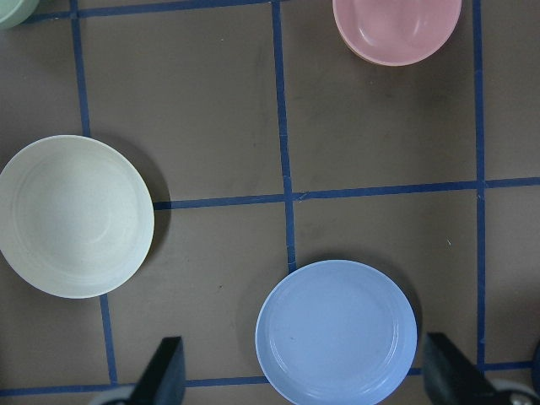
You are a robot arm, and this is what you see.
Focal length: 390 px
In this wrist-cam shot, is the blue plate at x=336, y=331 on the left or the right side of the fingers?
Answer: right
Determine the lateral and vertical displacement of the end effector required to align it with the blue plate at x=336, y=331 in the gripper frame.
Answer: 71 mm to the right, 142 mm down
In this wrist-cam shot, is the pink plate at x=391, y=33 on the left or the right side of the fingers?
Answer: right
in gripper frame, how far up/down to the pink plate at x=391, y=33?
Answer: 231 mm up
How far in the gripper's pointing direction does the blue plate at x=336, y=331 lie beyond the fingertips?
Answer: roughly 338 mm
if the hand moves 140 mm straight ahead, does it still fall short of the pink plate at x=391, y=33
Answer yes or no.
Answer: yes
